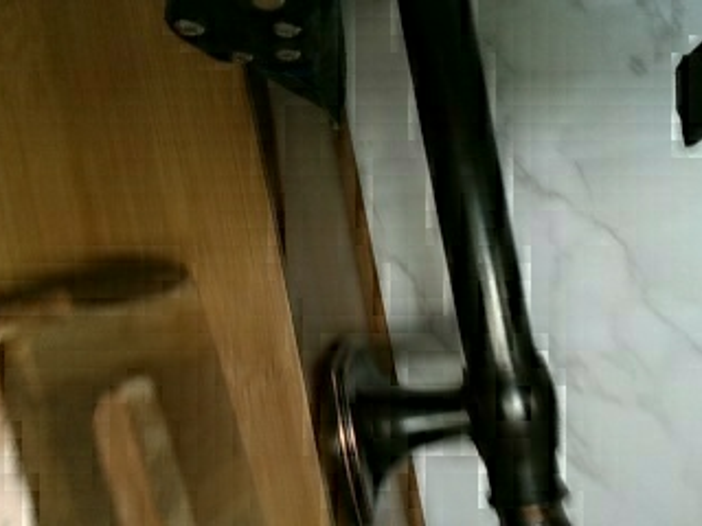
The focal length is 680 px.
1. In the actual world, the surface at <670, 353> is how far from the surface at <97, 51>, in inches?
About 8.9 in
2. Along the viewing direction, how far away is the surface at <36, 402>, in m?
About 0.107 m
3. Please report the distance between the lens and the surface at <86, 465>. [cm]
About 11.2 cm
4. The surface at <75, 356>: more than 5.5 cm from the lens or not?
Yep
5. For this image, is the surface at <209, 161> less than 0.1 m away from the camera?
Nope
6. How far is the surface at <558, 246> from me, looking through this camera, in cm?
About 26.9 cm
